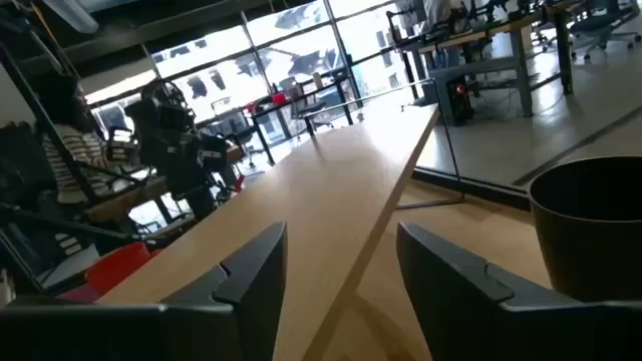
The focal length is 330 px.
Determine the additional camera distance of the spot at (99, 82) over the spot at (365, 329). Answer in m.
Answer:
The spot at (99, 82) is farther from the camera than the spot at (365, 329) by 2.87 meters.
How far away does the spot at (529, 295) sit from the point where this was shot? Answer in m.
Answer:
The range from the camera to the spot at (529, 295) is 0.06 meters.
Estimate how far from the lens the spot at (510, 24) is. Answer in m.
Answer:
Relative to the camera, the spot at (510, 24) sits at a depth of 2.34 meters.
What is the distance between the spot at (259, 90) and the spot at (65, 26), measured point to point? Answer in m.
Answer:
The distance of the spot at (259, 90) from the spot at (65, 26) is about 1.90 meters.
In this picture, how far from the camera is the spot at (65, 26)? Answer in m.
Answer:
The spot at (65, 26) lies at roughly 3.07 meters from the camera.
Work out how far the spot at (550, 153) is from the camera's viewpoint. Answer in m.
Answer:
The camera's distance to the spot at (550, 153) comes out to 1.95 meters.
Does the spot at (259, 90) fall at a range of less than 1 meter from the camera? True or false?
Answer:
false
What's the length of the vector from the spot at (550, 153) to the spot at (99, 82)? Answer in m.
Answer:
The distance separating the spot at (550, 153) and the spot at (99, 82) is roughly 3.86 meters.
